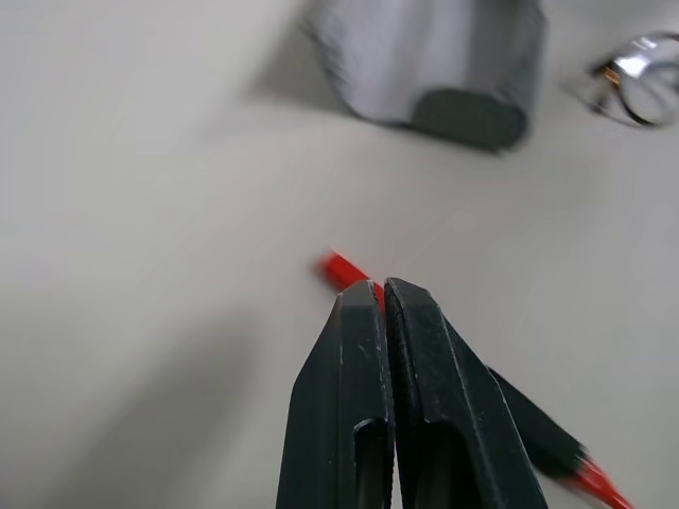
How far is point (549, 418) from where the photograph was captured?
0.450 ft

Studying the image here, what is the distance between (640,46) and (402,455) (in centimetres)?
30.4

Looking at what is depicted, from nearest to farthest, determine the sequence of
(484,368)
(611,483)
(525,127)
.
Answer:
(484,368) → (611,483) → (525,127)

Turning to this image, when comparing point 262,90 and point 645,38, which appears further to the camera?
point 645,38

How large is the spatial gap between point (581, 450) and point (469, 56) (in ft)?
0.650

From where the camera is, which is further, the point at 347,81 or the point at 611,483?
the point at 347,81

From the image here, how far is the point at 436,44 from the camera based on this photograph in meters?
0.234

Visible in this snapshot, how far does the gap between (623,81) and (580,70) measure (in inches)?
0.99

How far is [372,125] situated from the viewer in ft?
0.656

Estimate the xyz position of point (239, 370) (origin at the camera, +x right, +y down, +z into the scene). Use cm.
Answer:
(-3.3, 3.8, 13.7)

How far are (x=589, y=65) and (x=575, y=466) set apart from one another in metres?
0.221

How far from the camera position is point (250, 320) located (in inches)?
5.75

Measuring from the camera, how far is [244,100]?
19.7 centimetres

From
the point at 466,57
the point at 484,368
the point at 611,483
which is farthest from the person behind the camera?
the point at 466,57

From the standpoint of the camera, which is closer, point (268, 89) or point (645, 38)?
point (268, 89)

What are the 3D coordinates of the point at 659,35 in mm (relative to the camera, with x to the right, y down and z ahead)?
(201, -140, 260)

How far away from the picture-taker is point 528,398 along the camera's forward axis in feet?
0.481

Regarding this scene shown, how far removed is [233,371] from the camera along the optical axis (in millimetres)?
136

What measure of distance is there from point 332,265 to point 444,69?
13.7 centimetres

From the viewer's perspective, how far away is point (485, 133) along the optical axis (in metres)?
0.196

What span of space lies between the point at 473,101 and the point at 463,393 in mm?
157

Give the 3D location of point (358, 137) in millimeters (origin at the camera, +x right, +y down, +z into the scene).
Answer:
(8, -56, 195)

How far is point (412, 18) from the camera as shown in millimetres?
244
